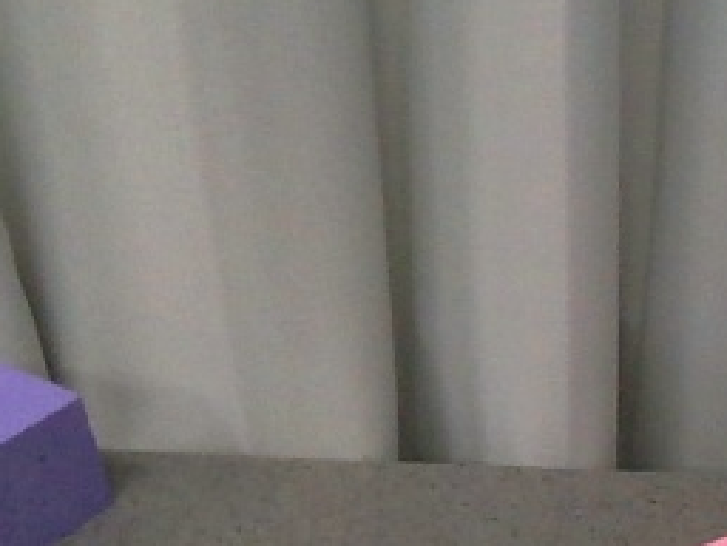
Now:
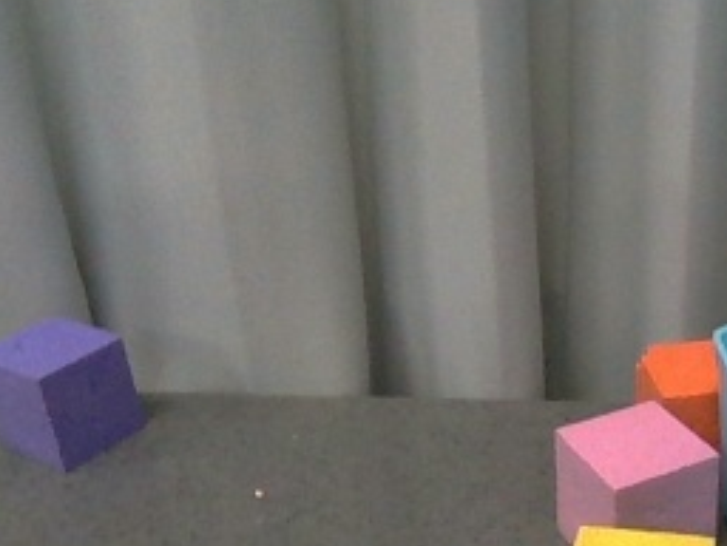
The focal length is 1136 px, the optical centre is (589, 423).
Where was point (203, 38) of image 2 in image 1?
[189, 5]
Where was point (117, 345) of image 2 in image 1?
[75, 406]
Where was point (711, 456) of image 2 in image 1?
out of view
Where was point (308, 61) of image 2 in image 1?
[330, 37]
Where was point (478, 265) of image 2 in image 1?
[545, 306]
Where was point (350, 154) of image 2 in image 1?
[381, 159]
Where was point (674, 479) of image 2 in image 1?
out of view
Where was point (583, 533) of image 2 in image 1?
out of view
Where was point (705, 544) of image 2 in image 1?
out of view
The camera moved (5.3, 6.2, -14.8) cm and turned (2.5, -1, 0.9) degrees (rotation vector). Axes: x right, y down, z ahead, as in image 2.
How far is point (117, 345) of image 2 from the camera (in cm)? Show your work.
In image 1: (75, 406)
Lens distortion: small
Without the rotation = (75, 406) rotated by (-2.5, 1, -0.9) degrees = (99, 463)
Parallax in y = 463 - 345 = 118 px
Pixels from centre = 463 - 423 = 40 px
Depth = (focal length × move down - pixels from centre × move ahead) / parallax = (1136 × 6.2 - 40 × (-14.8)) / 118 = (7043.2 - (-592)) / 118 = 7635.2 / 118 = 64.7 cm
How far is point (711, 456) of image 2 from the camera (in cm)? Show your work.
In image 1: out of view, so can't triangulate
Depth ≈ 52.9 cm
